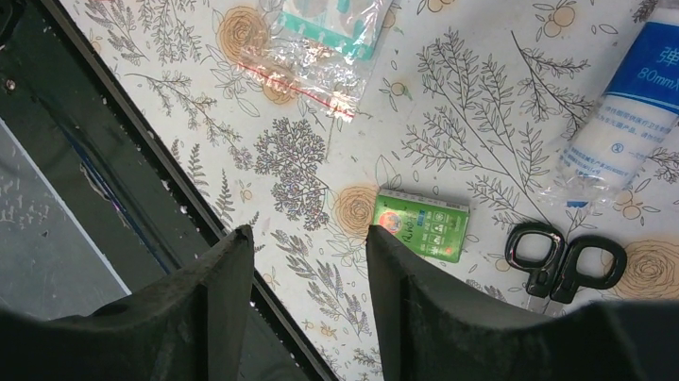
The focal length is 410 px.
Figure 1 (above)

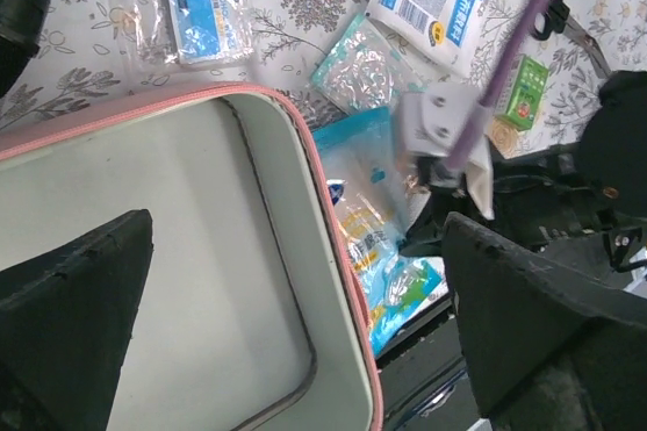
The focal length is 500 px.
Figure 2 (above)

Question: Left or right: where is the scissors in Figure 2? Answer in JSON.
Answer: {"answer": "right"}

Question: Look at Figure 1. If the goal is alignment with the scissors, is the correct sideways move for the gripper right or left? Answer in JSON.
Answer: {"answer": "right"}

